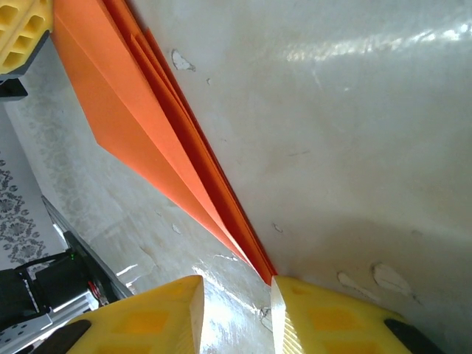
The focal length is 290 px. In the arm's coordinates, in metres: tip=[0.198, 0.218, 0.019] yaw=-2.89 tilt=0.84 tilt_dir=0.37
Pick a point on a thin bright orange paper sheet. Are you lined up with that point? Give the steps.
Thin bright orange paper sheet: pixel (141, 119)
Spot straight below the gripper: (258, 274)
Gap right in the image ≈ -0.068 m
Gap up in the image ≈ 0.038 m
Image right, in the arm's axes = (cos(yaw), sin(yaw)) = (cos(-2.89), sin(-2.89)) = (-0.969, -0.249)
Image up, in the arm's axes = (-sin(yaw), cos(yaw)) = (0.249, -0.969)
Move = gap right * image right + gap up * image up = -0.068 * (-0.969, -0.249) + 0.038 * (0.249, -0.969) = (0.075, -0.020) m
Target = tip + move = (0.198, 0.218) + (0.075, -0.020) = (0.273, 0.198) m
Distance to move = sqrt(0.075^2 + (-0.020)^2) = 0.078 m
Lined up (within 0.02 m)? 0.078 >= 0.02, so no
